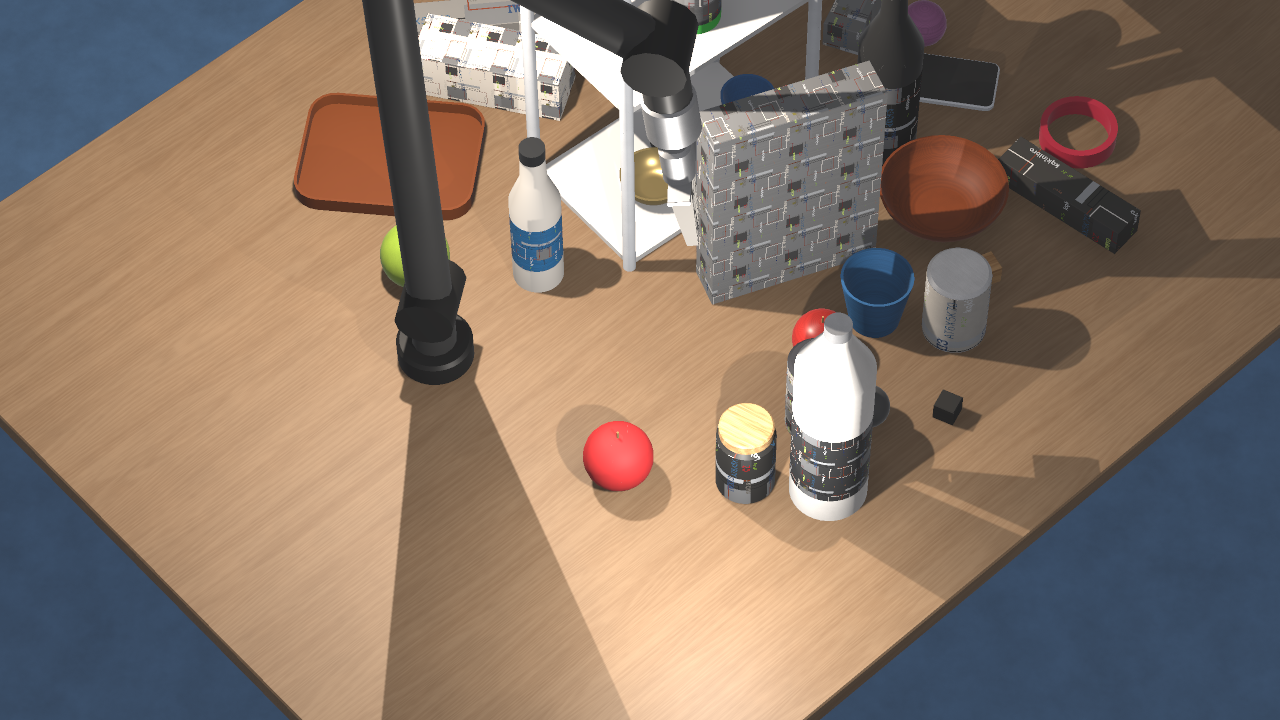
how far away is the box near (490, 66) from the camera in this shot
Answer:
414 cm from the camera.
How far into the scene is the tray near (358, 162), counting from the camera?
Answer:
It's about 414 cm away.
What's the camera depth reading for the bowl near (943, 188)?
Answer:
Looks like 411 cm.
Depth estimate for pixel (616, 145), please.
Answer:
It's roughly 415 cm from the lens.
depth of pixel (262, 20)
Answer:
Somewhere near 518 cm.
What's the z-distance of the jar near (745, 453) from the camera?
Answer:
Roughly 377 cm.
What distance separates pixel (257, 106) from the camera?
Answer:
Its depth is about 420 cm.
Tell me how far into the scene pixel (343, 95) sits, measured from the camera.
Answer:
418 cm, roughly.
